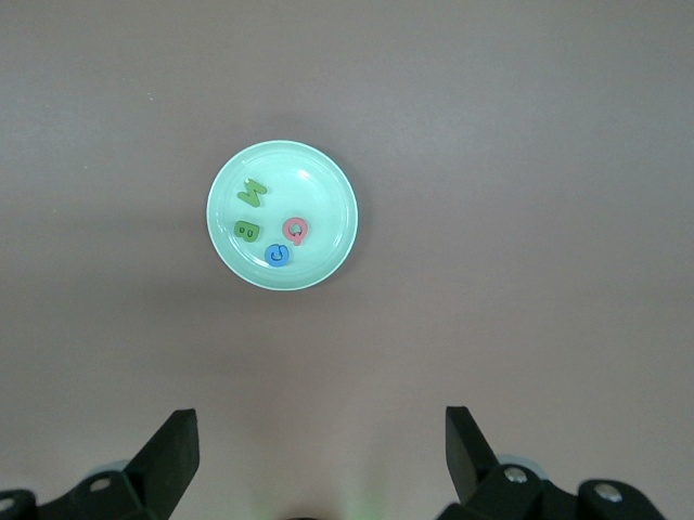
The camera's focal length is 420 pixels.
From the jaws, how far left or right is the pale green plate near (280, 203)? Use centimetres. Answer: left: 7.9
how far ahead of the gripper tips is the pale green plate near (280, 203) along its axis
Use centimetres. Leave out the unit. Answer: 42.1
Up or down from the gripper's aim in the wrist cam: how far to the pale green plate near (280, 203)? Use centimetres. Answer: up: 9.2
